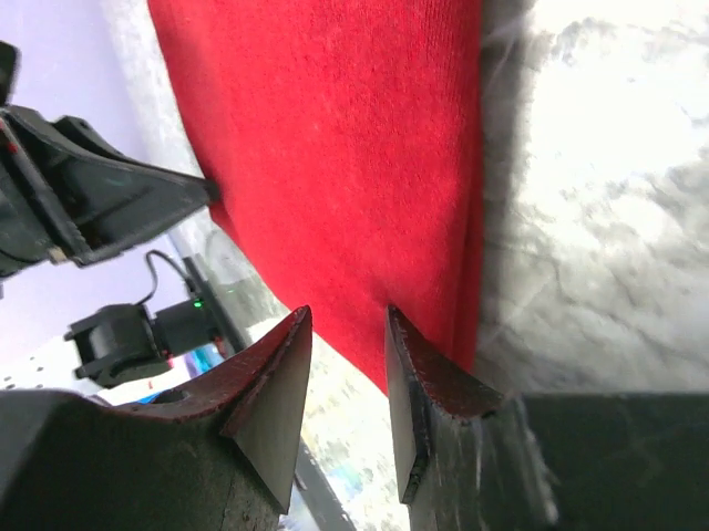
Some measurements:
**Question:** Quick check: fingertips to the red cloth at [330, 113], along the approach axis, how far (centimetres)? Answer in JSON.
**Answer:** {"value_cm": 3.5}

